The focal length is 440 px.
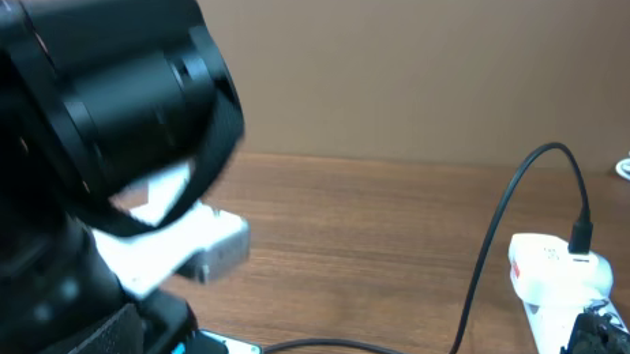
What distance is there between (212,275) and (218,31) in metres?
0.442

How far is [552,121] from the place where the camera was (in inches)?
22.43

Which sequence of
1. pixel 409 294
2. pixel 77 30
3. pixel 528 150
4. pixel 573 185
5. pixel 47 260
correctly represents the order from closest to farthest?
1. pixel 77 30
2. pixel 47 260
3. pixel 409 294
4. pixel 573 185
5. pixel 528 150

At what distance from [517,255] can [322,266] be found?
0.570 ft

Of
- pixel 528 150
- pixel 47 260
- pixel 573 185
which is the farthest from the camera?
pixel 528 150

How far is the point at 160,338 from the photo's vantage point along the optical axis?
19.1cm

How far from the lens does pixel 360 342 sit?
32.9 centimetres

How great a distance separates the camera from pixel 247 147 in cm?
67.1

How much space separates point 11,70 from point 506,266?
1.322 feet

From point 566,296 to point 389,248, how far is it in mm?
171

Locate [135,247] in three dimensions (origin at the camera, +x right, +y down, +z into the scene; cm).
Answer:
(-8.3, 3.3, 21.5)

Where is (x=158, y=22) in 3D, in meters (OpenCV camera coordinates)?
(-0.052, -0.052, 0.152)

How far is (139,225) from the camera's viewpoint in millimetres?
164

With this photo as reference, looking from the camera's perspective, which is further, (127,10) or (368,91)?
(368,91)

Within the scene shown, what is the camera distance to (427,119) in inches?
23.60

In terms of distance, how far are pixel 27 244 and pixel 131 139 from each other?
0.166ft

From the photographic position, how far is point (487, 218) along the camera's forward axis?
48.6 centimetres

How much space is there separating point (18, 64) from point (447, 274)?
0.362 meters

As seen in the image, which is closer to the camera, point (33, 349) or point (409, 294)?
point (33, 349)

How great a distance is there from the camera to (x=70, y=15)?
13.7cm

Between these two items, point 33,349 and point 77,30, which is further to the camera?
point 33,349

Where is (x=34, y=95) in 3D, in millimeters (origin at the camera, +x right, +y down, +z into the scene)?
(-78, -23, 130)

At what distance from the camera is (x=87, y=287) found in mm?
176
